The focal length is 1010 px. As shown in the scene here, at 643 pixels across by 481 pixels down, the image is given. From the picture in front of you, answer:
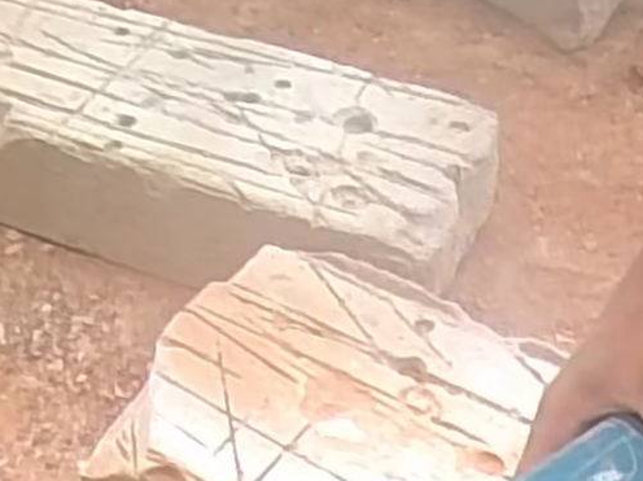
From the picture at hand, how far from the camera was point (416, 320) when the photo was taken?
59.8 centimetres

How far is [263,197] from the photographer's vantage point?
2.196 ft

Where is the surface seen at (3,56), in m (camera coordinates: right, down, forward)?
(-0.249, -0.144, 0.791)

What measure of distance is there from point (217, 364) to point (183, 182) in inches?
6.54

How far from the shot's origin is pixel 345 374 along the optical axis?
561mm

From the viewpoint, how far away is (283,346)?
1.882 ft

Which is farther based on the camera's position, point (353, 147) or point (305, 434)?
point (353, 147)

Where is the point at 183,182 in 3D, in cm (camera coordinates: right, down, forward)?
(-9.3, -3.9, 68.1)

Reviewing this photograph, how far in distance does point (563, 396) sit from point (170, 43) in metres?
0.526

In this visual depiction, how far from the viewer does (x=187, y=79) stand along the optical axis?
78.6cm

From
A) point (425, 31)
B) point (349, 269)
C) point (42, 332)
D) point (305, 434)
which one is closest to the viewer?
point (305, 434)

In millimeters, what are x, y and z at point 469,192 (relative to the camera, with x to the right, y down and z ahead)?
(109, -35, 739)

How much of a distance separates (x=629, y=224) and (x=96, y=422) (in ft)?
1.571

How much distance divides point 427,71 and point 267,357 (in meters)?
0.537

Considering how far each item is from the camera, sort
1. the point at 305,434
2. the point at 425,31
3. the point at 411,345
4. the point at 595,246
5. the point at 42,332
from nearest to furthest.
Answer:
the point at 305,434 → the point at 411,345 → the point at 42,332 → the point at 595,246 → the point at 425,31

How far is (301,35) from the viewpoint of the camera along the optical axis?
3.612 ft

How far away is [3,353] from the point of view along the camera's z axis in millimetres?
692

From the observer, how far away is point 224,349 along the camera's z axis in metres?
0.567

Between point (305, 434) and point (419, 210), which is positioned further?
point (419, 210)

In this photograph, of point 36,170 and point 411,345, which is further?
point 36,170

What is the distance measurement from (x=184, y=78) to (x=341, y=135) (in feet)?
0.455

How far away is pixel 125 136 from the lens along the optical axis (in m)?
0.715

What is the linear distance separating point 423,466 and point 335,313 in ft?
0.383
